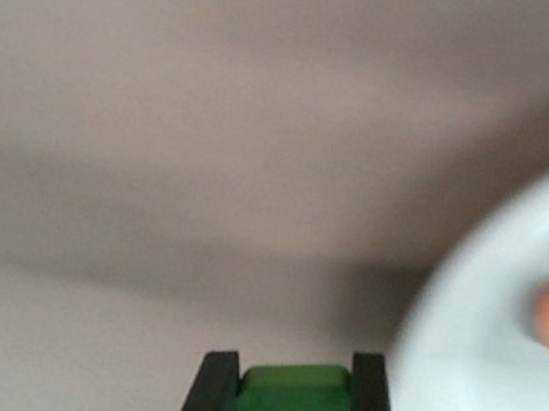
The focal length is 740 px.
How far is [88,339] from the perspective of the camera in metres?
0.248

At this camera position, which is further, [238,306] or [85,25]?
[238,306]

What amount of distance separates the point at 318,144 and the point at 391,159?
0.069ft

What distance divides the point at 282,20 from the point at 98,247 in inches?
3.56

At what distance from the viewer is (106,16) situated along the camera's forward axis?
19.7cm

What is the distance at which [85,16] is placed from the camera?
0.197 metres

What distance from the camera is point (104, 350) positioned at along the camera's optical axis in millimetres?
250

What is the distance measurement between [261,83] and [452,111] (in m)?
0.053

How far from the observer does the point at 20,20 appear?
0.653ft

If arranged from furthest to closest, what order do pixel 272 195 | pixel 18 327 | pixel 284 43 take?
pixel 18 327
pixel 272 195
pixel 284 43

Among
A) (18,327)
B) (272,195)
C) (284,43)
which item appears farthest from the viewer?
(18,327)

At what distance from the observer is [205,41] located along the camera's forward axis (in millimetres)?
197

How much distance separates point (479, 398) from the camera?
0.235 meters

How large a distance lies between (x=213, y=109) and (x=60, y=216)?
0.192 ft

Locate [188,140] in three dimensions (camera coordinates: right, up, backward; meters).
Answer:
(-0.024, 0.019, -0.212)

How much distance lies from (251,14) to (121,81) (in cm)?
4.1

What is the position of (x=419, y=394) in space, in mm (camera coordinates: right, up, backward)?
(43, -56, -222)

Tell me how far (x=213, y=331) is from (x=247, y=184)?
54 mm

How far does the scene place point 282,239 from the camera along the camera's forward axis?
22.4 cm

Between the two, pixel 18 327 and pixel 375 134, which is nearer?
pixel 375 134

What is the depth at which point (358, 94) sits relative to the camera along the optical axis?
7.90 inches

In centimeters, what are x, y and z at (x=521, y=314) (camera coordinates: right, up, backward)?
(7.4, -3.3, -22.0)

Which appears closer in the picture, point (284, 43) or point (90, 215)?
point (284, 43)
